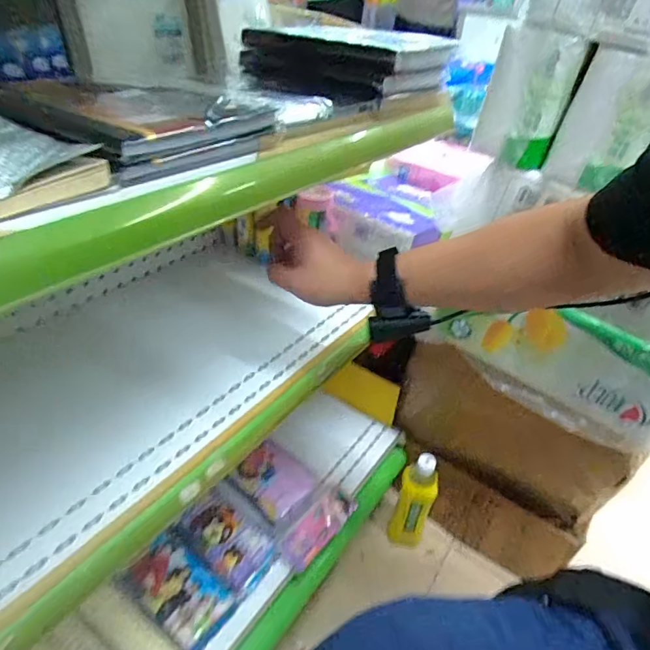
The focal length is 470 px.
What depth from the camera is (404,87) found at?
513 mm

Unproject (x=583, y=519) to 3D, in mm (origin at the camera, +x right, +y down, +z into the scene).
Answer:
(422, 318, 774)

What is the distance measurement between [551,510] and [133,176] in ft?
2.710

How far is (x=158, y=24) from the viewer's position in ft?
1.877

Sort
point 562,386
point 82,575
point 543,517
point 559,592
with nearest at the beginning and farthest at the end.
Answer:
1. point 559,592
2. point 82,575
3. point 562,386
4. point 543,517

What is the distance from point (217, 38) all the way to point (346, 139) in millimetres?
470

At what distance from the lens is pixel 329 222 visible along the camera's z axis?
75.5 cm

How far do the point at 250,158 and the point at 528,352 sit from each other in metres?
0.471

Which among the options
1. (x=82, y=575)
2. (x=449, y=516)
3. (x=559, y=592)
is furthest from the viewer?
(x=449, y=516)

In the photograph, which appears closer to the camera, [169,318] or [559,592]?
[559,592]

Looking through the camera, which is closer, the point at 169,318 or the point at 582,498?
the point at 169,318

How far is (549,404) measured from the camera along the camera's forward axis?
66.7 centimetres

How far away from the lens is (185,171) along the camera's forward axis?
0.330 meters

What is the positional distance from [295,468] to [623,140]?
0.637 meters

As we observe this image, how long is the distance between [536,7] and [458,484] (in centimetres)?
75.0

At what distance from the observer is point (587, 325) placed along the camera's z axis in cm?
58.9

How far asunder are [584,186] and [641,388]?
26.1 centimetres

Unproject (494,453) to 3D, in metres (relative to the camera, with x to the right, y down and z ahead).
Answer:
(0.301, 0.229, 0.840)

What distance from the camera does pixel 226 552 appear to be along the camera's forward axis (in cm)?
67.2

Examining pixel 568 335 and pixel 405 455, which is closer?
pixel 568 335

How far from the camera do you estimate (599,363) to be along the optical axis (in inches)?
23.63

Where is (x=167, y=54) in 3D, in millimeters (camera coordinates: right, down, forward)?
(-201, -345, 603)

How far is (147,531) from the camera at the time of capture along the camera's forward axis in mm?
423
